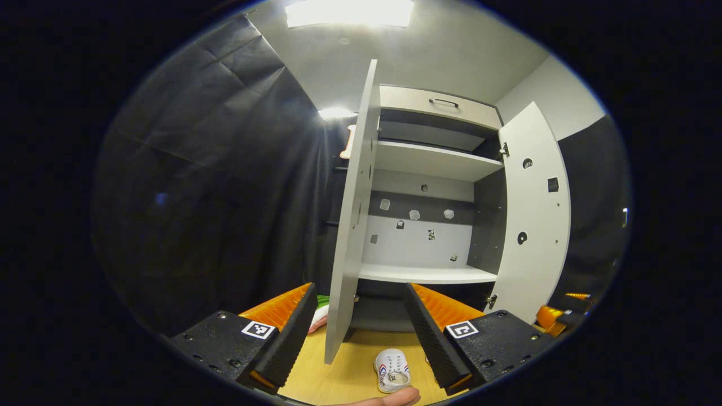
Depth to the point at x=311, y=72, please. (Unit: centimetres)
~78.8 centimetres.
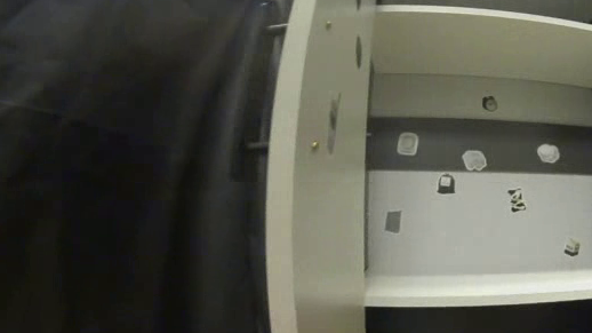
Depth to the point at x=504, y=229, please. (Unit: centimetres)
~64.0 centimetres.
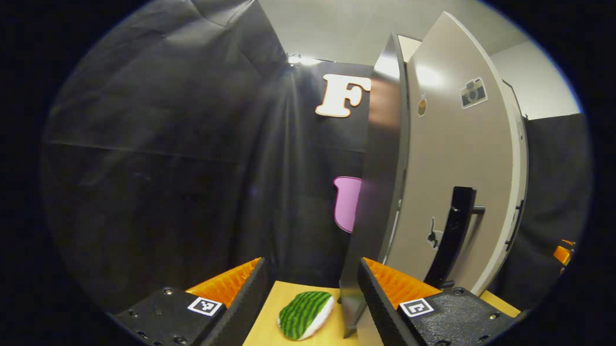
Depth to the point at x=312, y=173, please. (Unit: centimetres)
~95.8 centimetres.
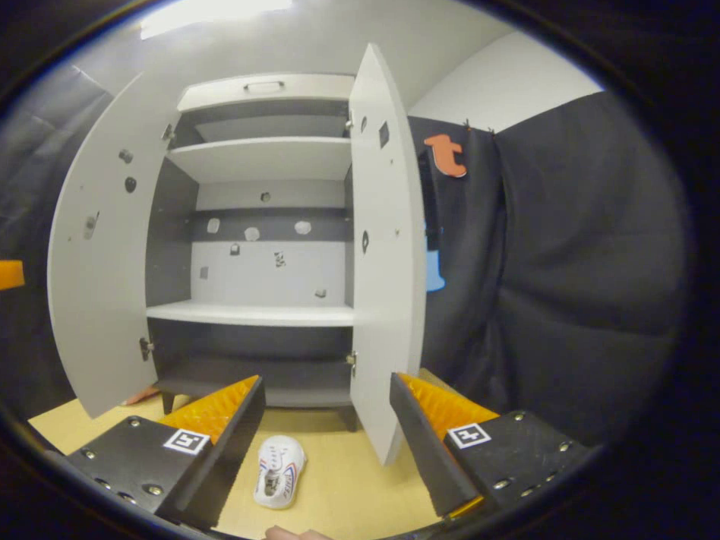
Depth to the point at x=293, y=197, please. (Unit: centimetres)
~74.7 centimetres.
